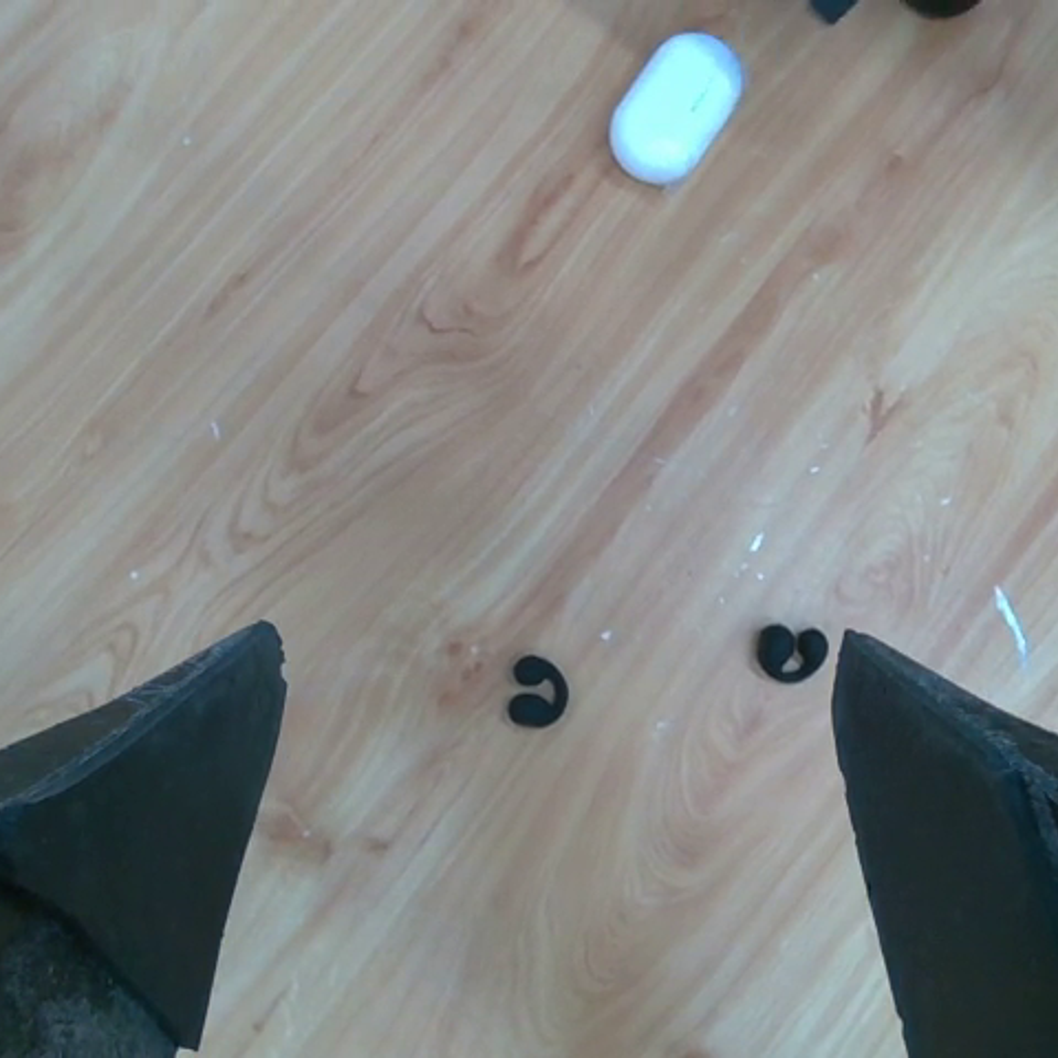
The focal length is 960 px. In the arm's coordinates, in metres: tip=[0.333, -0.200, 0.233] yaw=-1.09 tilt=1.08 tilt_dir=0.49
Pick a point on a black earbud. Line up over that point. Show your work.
Black earbud: pixel (536, 710)
Going straight down, the gripper lands at: (557, 693)
Gap right in the picture ≈ -0.008 m
Gap up in the picture ≈ -0.006 m
Picture right, in the arm's axes = (cos(yaw), sin(yaw)) = (cos(-1.09), sin(-1.09)) = (0.462, -0.887)
Picture up, in the arm's axes = (-sin(yaw), cos(yaw)) = (0.887, 0.462)
Move = gap right · picture right + gap up · picture up = -0.008 · (0.462, -0.887) + (-0.006) · (0.887, 0.462) = (-0.009, 0.004) m
Target = tip + move = (0.333, -0.200) + (-0.009, 0.004) = (0.324, -0.196) m
Length of the move = √((-0.009)² + 0.004²) = 0.010 m
Lined up to begin with (within 0.02 m)? 0.010 < 0.02, so yes
